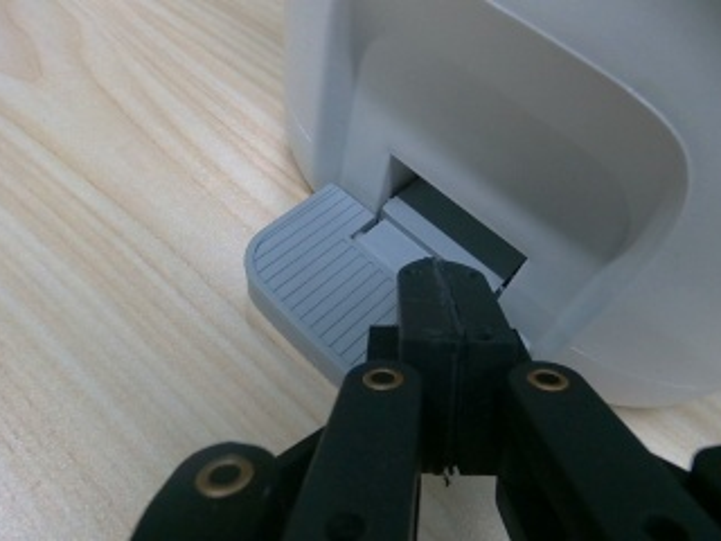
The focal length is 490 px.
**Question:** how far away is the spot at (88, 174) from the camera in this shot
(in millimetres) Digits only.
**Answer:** 140

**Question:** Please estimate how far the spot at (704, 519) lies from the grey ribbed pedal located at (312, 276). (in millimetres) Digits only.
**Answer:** 89

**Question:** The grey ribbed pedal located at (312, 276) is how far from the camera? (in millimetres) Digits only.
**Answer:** 118

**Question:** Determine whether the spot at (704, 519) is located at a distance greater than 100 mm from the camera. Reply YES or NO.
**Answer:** NO

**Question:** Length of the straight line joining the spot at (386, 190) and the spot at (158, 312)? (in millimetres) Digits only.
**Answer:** 62

